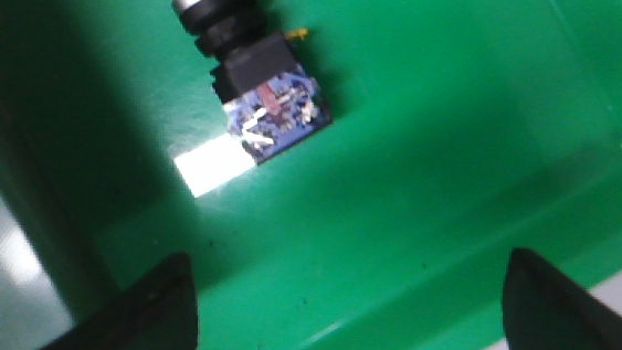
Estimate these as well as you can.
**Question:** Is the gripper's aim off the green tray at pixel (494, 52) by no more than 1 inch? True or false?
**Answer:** False.

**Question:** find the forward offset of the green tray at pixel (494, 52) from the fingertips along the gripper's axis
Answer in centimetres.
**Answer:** 13.2

